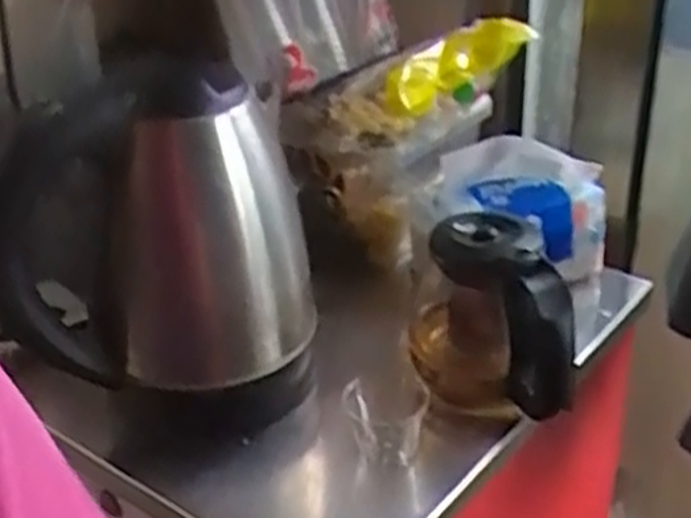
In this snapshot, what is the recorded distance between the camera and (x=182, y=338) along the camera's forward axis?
0.64 m

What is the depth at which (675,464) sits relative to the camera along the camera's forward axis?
1.29 meters

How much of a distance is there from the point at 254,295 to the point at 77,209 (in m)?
0.13

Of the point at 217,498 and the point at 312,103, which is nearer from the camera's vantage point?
the point at 217,498

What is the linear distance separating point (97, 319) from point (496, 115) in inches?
20.71

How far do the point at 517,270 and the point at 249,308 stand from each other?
186 millimetres

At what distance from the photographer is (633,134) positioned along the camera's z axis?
90.3cm

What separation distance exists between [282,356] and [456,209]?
20.1 cm

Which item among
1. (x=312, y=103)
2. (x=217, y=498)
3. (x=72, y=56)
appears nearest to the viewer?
(x=217, y=498)

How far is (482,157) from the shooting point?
0.85m

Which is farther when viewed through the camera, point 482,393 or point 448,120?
point 448,120

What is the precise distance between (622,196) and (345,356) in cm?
40.6

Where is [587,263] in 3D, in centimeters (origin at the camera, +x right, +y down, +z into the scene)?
(22.1, 0.4, 86.5)

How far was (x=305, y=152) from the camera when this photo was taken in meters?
0.87

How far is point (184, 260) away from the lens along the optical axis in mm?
631

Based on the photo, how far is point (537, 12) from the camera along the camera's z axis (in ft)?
3.56

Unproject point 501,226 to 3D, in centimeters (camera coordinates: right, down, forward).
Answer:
(11.6, -2.4, 70.6)

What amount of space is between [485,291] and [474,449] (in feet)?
0.38

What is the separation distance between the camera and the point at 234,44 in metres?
0.84

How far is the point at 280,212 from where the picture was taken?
649 millimetres

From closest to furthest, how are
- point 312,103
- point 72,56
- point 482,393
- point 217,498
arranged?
1. point 217,498
2. point 482,393
3. point 72,56
4. point 312,103

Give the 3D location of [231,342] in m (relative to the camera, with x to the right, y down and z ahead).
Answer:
(-0.078, 0.058, 0.660)

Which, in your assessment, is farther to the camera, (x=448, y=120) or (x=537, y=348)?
(x=448, y=120)
